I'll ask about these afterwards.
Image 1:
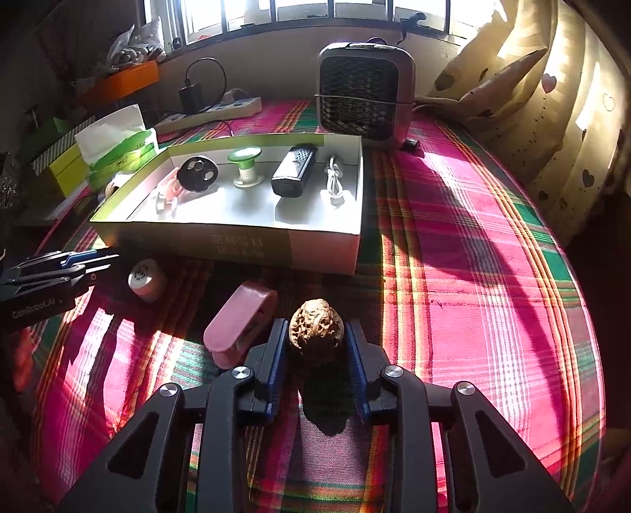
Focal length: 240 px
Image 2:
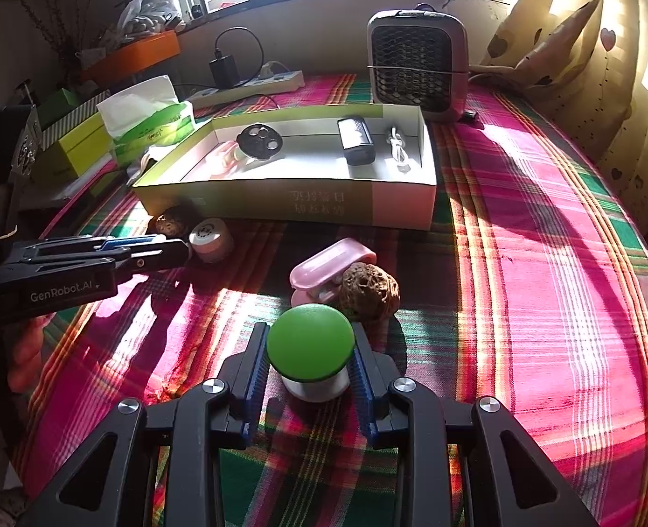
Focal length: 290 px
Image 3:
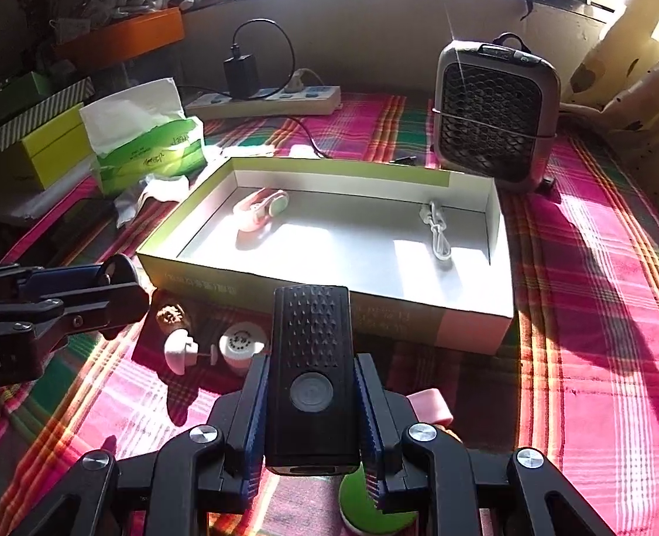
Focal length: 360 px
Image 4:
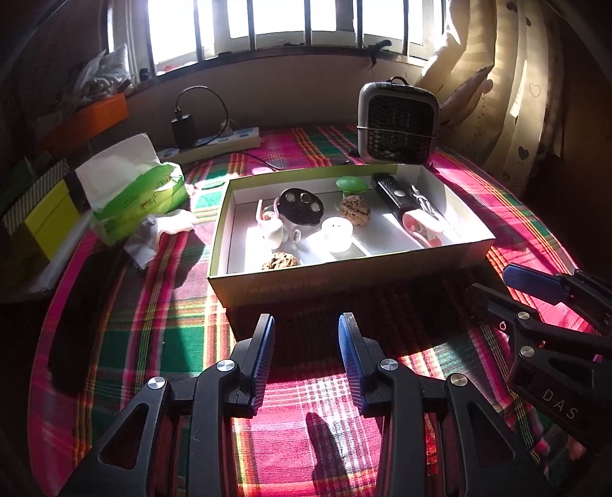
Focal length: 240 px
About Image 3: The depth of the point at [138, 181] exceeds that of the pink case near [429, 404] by 19cm.
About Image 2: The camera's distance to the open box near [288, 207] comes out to 19cm.
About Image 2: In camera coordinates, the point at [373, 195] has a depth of 16cm.
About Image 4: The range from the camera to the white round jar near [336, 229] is 20cm.
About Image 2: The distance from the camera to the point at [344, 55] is 52cm.
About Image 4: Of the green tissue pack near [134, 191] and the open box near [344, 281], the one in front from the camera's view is the open box.
